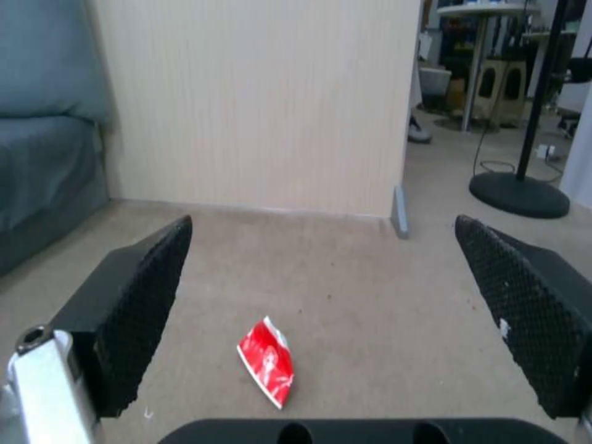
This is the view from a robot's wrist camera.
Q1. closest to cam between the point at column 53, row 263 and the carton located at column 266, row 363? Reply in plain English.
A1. Of the point at column 53, row 263 and the carton located at column 266, row 363, the camera is closer to the carton located at column 266, row 363.

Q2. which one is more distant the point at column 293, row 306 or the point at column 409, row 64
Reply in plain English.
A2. In terms of distance to the camera, between the point at column 293, row 306 and the point at column 409, row 64 the larger belongs to the point at column 409, row 64.

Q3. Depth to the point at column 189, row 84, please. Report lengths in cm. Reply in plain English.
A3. The distance from the camera to the point at column 189, row 84 is 113.2 centimetres.

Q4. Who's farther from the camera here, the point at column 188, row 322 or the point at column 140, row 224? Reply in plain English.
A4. Of the two, the point at column 188, row 322 and the point at column 140, row 224, the farther is the point at column 140, row 224.

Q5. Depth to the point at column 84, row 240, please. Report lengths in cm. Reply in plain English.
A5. Relative to the camera, the point at column 84, row 240 sits at a depth of 106.8 centimetres.

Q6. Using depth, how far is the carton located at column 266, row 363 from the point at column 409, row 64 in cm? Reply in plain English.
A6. As the crow flies, the carton located at column 266, row 363 to the point at column 409, row 64 is 86.5 centimetres.

